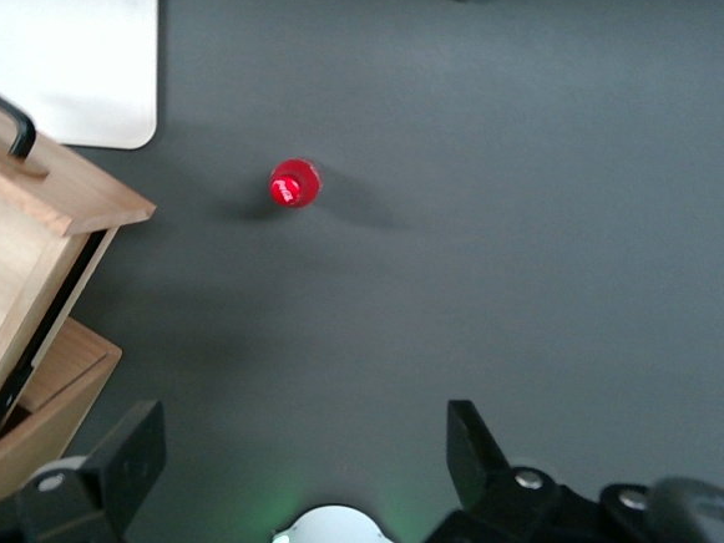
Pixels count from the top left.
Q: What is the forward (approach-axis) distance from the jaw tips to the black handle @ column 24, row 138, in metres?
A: 0.216 m.
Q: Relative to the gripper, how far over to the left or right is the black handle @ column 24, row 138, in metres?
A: Left: 0.222 m.
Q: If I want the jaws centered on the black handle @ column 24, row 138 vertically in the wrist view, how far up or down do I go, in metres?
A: Up: 0.106 m.
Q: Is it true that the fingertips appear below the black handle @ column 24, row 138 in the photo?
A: Yes.
